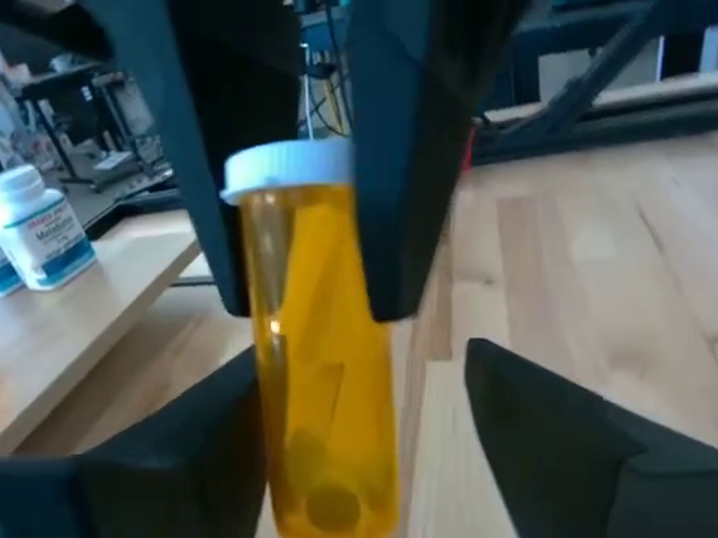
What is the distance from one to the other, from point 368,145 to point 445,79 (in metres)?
0.01

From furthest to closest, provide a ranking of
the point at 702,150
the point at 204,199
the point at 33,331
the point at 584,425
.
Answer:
the point at 702,150, the point at 33,331, the point at 204,199, the point at 584,425

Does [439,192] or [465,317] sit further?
[465,317]

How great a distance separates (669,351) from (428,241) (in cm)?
28.1

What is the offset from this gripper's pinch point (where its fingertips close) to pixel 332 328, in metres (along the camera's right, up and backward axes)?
(-0.008, 0.010, 0.033)

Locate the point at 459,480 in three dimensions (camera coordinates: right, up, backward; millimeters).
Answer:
(50, -105, -241)

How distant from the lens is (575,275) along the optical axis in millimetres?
373

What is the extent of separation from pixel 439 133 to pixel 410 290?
1.01 inches

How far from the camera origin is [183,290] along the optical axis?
0.48 m

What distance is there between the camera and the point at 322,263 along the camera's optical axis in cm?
7.6

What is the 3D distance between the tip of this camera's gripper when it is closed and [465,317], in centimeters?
25.2

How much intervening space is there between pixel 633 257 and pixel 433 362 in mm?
187

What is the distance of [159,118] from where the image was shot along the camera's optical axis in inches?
3.40

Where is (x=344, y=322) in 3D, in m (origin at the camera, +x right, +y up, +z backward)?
(-0.002, -0.008, -0.077)

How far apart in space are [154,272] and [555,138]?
18.13 inches

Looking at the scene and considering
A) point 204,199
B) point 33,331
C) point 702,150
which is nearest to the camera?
point 204,199

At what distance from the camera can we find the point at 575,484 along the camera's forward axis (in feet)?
0.22

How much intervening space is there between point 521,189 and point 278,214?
490 millimetres

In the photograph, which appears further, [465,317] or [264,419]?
[465,317]

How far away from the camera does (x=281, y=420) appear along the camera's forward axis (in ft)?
0.26

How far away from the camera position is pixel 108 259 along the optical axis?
1.388ft

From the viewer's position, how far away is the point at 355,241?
0.253ft

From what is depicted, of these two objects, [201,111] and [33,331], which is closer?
[201,111]

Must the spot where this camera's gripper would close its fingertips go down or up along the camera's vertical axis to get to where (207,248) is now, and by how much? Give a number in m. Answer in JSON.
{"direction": "up", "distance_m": 0.024}

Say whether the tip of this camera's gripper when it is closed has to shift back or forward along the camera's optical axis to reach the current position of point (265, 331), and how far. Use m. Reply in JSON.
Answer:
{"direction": "back", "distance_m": 0.031}

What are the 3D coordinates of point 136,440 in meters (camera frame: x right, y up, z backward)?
(-0.029, -0.022, -0.060)

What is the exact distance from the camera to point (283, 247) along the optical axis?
7.6cm
